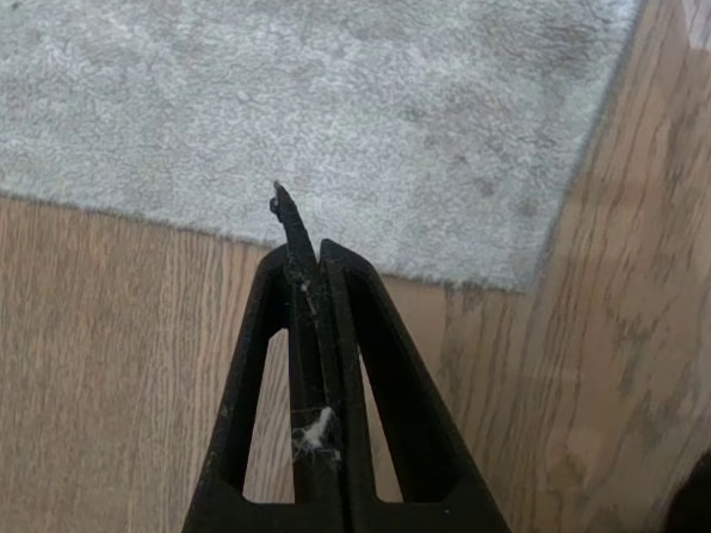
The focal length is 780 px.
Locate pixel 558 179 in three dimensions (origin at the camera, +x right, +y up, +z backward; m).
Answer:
(0.119, 0.051, -0.486)

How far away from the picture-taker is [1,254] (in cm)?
47.5

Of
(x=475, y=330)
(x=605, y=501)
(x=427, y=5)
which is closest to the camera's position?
(x=427, y=5)

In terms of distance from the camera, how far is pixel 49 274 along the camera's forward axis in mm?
483

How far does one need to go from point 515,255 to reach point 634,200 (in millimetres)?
82

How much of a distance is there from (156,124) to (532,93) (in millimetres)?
218

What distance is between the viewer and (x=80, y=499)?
1.803 feet

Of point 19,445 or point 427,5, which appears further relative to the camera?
point 19,445

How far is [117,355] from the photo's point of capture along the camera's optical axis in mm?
510

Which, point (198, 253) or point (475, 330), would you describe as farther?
point (475, 330)

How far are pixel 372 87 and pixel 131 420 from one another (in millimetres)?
279

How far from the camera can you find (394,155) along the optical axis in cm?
46.9

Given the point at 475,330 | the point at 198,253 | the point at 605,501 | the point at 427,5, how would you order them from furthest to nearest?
the point at 605,501, the point at 475,330, the point at 198,253, the point at 427,5

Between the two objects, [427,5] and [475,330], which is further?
[475,330]

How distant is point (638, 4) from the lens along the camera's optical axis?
464mm

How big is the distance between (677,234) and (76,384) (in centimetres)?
40.6

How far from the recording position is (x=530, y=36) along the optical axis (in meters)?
0.455

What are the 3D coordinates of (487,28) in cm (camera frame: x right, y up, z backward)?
(7.1, 13.2, -45.1)

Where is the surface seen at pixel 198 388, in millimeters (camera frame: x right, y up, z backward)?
(-110, -85, -526)

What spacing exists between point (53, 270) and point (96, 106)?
0.113m

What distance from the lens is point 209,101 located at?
450 mm

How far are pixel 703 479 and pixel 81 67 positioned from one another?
1.628 feet

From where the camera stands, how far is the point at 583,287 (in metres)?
0.530
